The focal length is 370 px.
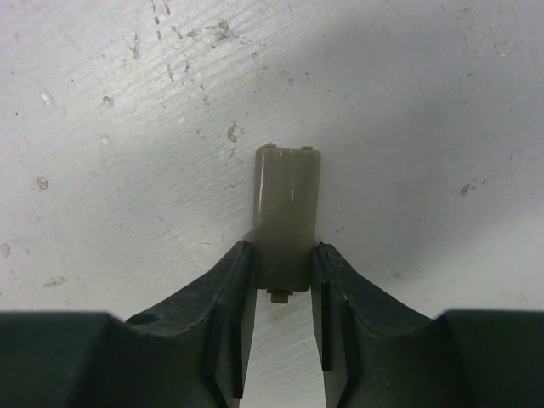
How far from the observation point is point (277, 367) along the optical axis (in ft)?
0.567

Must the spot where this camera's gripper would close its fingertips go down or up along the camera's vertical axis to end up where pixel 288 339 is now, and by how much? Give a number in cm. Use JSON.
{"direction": "down", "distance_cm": 4.3}

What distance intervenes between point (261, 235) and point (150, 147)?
5.3cm

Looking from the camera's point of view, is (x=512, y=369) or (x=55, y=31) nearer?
(x=512, y=369)

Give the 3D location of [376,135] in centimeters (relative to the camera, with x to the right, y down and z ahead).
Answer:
(3.8, -2.5, 13.2)

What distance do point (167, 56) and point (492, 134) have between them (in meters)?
0.118

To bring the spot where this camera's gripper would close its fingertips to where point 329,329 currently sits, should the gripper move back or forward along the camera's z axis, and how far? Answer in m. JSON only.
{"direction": "back", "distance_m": 0.062}

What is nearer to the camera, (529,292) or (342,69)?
(342,69)

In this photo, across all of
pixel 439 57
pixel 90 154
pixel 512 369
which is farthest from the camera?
pixel 90 154

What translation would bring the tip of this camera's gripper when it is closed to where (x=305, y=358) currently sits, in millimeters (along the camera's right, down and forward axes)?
(11, 53, 21)

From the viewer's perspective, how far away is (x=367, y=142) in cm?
13.3

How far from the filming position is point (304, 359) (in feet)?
0.559

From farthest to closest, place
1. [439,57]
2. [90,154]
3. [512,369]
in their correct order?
[90,154] > [439,57] > [512,369]

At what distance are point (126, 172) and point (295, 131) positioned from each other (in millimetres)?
66

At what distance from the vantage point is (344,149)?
134 millimetres

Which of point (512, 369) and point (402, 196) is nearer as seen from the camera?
point (512, 369)

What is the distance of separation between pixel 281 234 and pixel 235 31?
72mm

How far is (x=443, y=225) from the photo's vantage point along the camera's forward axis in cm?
14.2

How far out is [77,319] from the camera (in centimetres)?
3.4

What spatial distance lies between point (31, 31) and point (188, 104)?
2.21 inches

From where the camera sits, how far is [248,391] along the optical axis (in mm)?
179

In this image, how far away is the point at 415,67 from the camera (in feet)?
0.402

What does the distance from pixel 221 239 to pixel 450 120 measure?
3.83 inches

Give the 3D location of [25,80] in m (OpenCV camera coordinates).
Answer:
(-0.086, -0.043, 0.133)

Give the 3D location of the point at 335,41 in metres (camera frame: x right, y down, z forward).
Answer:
(0.021, -0.054, 0.121)

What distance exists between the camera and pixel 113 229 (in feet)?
0.498

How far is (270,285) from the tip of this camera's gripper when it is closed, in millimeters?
15
